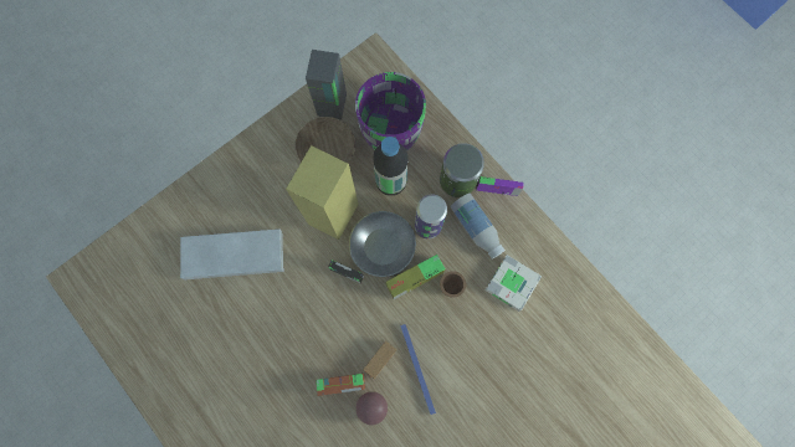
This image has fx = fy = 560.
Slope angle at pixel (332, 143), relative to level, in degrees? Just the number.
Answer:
1
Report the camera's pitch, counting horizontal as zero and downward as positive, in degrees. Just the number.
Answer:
76
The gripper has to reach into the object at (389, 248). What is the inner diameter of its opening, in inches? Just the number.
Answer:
4.8
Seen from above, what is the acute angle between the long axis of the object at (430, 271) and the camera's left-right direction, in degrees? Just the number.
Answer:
28
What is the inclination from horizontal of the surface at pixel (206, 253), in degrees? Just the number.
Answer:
0
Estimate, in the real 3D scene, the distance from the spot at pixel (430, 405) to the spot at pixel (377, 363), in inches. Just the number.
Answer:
4.8
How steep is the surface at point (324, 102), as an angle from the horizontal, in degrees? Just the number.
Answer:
90
